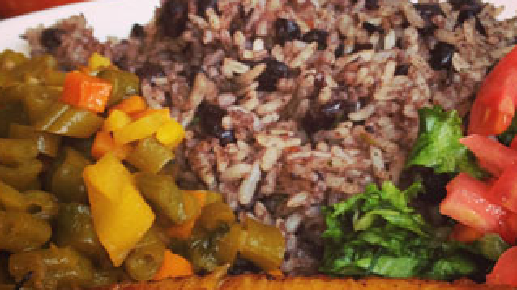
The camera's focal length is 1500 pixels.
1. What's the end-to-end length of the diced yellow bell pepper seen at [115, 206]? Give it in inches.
About 0.9 inches.
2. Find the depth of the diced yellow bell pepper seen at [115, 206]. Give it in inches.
About 12.9 inches.
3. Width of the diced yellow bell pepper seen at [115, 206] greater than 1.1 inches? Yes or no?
No.
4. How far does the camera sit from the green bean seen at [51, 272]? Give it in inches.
About 12.5 inches.
